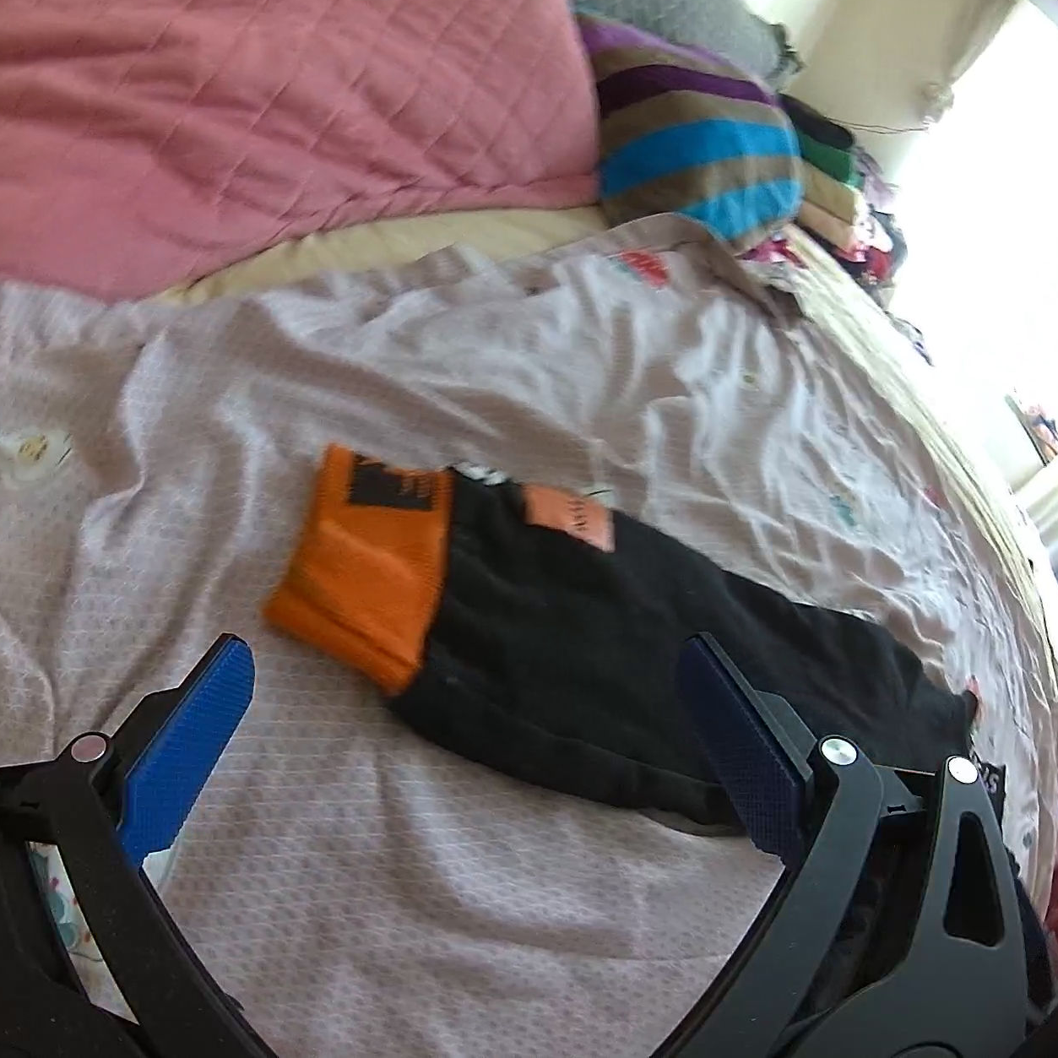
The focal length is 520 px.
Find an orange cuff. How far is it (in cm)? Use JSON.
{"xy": [370, 565], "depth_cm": 16.5}
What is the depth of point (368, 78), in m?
0.272
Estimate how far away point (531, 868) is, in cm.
13.1
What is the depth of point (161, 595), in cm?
13.9
